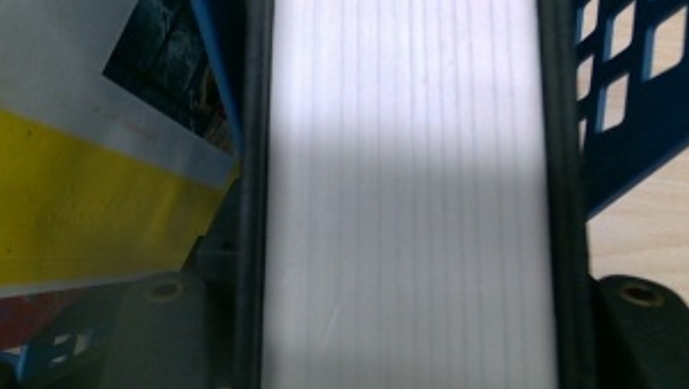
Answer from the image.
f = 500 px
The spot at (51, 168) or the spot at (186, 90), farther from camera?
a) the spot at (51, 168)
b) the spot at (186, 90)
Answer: b
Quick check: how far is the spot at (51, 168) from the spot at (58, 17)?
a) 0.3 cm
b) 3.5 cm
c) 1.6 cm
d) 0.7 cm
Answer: b
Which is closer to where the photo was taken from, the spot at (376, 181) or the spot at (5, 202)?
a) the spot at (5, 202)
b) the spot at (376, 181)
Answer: b
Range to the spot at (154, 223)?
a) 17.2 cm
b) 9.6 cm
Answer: a
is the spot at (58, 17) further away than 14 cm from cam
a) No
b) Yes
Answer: a
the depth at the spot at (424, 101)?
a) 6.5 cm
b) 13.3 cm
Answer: a
